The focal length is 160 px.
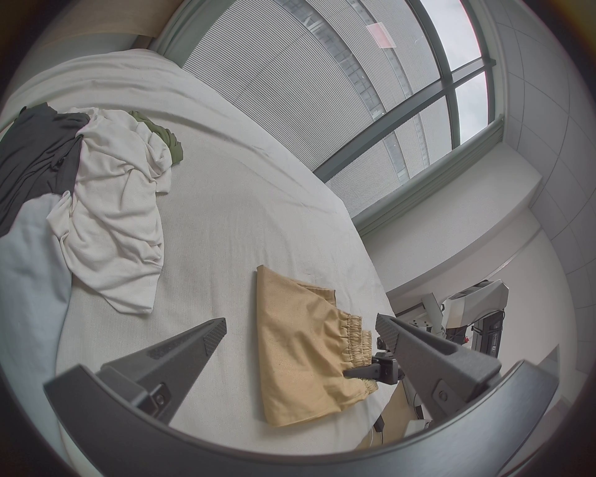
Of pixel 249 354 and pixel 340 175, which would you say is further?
pixel 340 175

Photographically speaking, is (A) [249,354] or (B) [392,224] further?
(B) [392,224]

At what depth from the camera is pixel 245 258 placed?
28.3 centimetres

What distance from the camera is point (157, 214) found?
17.6 cm

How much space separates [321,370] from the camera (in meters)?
0.214

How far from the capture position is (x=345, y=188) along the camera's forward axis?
1.512 metres

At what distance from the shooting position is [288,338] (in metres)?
0.217

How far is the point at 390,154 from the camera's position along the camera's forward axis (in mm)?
1259

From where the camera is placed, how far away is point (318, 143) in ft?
3.980

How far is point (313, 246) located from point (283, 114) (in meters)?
1.034

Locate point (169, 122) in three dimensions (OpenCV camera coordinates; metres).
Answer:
(-0.316, -0.286, 0.273)

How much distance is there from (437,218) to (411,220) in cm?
31.2

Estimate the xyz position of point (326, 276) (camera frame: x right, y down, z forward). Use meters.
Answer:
(0.086, 0.112, 0.469)

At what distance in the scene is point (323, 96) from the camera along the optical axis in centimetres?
90.9

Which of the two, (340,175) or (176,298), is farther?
(340,175)

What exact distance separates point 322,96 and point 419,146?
1.064 meters

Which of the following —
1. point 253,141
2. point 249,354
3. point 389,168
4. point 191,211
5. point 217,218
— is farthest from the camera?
point 389,168

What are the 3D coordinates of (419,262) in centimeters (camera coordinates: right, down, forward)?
(135.3, 26.1, 151.5)

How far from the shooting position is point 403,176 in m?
1.480

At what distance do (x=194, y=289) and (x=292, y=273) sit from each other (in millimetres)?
216

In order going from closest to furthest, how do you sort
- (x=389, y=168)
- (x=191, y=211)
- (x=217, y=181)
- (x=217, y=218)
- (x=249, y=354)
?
(x=249, y=354) < (x=191, y=211) < (x=217, y=218) < (x=217, y=181) < (x=389, y=168)

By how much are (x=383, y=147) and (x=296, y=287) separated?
1.489 metres

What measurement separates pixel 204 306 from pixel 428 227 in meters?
2.129
